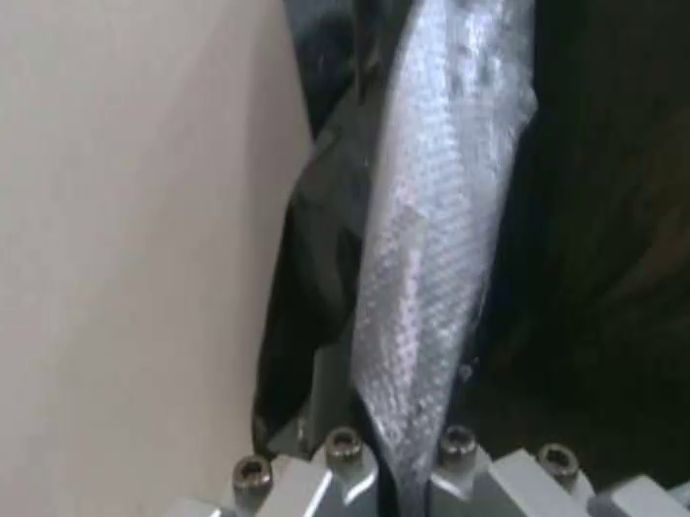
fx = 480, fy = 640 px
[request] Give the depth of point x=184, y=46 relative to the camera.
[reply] Approximately 10.9 in
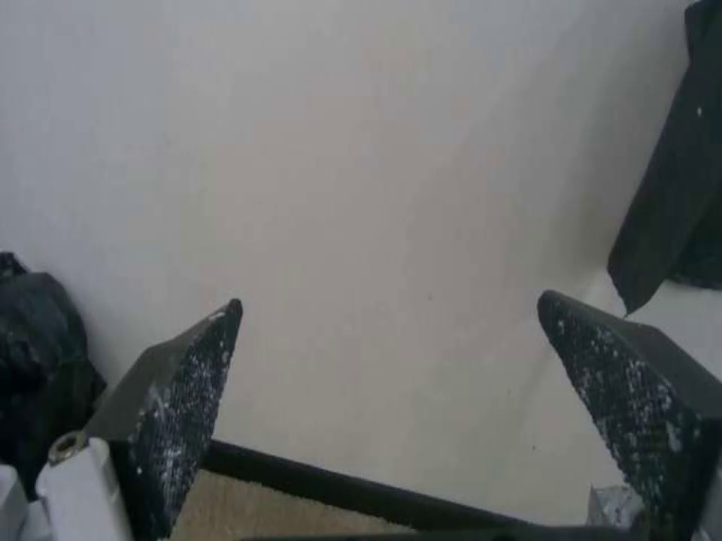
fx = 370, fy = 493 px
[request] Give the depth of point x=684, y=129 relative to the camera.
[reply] Approximately 13.5 in
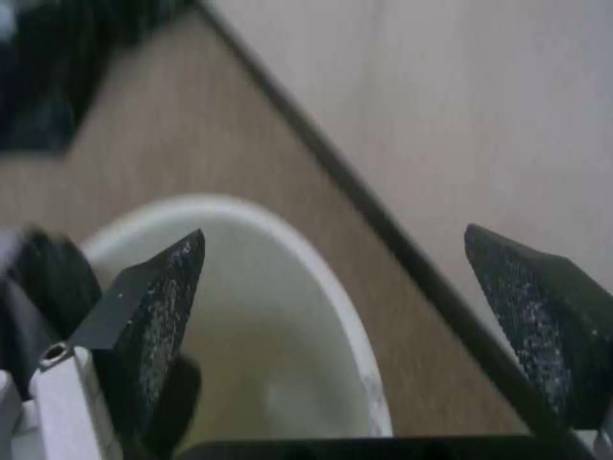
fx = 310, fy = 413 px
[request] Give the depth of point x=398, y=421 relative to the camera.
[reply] Approximately 15.3 in
